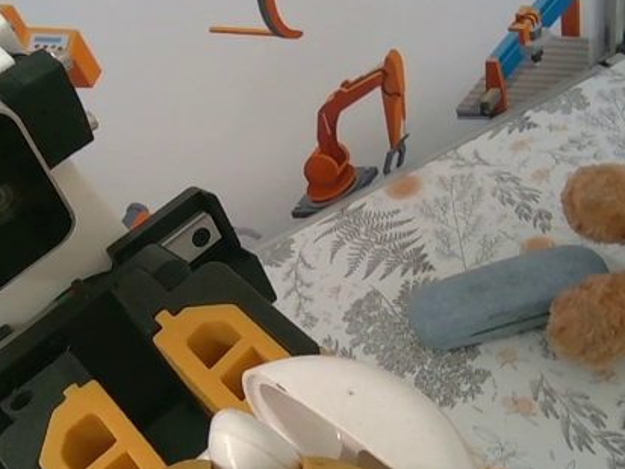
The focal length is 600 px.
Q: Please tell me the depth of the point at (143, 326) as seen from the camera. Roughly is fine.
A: That's 14 cm.
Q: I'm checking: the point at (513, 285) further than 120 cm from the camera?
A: Nope.
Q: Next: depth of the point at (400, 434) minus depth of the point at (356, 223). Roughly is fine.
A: -59 cm, approximately.
